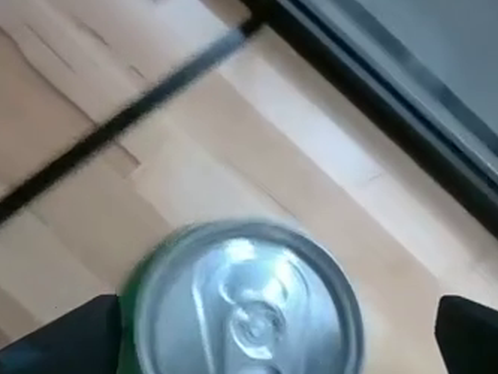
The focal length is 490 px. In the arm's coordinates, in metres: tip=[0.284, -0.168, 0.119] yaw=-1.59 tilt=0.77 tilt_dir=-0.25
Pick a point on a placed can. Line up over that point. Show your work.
Placed can: at (240, 368)
Where the gripper would land: (288, 321)
Offset right in the image ≈ -0.012 m
Offset up in the image ≈ -0.010 m
Image right, in the arm's axes = (cos(yaw), sin(yaw)) = (cos(-1.59), sin(-1.59)) = (-0.019, -1.000)
Image up, in the arm's axes = (-sin(yaw), cos(yaw)) = (1.000, -0.019)
Move = offset right × image right + offset up × image up = -0.012 × (-0.019, -1.000) + (-0.010) × (1.000, -0.019) = (-0.010, 0.012) m
Target = tip + move = (0.284, -0.168) + (-0.010, 0.012) = (0.274, -0.156) m
Distance to move = √((-0.010)² + 0.012²) = 0.016 m
Already lined up (within 0.02 m)? 0.016 < 0.02, so yes
